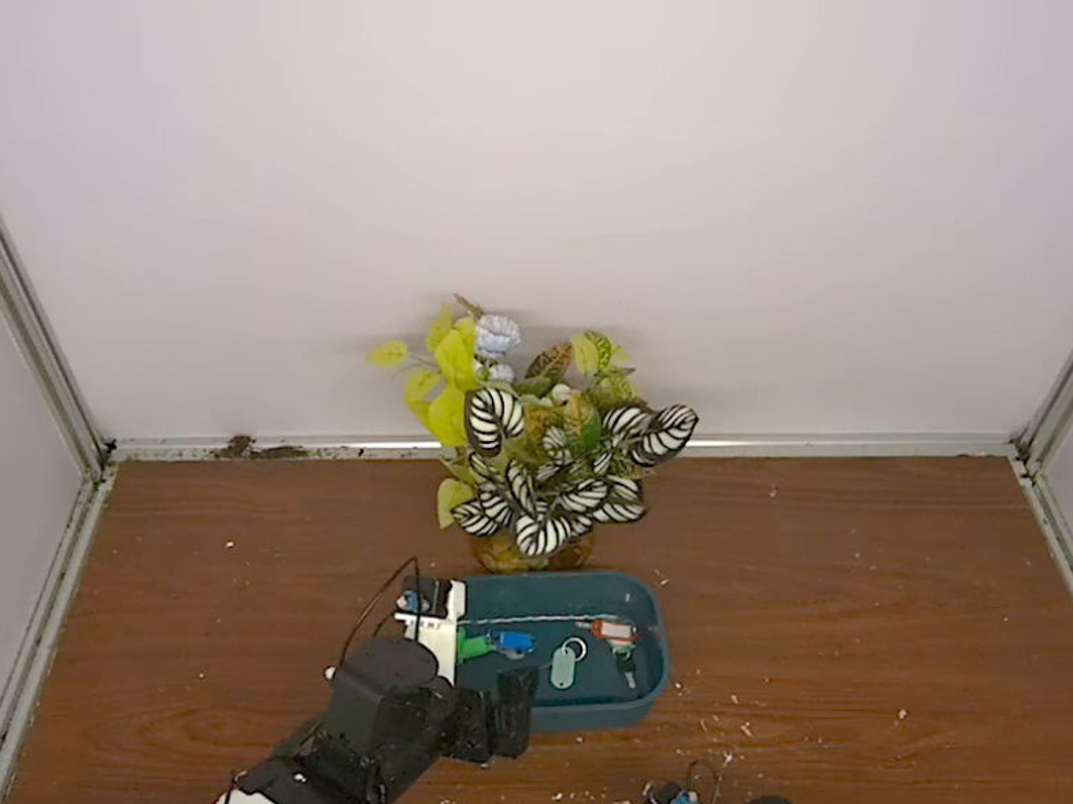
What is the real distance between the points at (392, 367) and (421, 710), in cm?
45.5
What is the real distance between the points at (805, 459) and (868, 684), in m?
0.340
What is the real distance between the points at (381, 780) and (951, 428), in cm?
93.5
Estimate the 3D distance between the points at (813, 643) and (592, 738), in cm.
26.8
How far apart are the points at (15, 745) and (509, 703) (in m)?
0.565
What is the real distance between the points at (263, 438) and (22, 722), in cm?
45.5
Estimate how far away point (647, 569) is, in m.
1.121
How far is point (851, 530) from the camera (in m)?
1.159
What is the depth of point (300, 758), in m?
0.684
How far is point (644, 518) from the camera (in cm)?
91.3
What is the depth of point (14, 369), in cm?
113.1
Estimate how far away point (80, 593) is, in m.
1.112
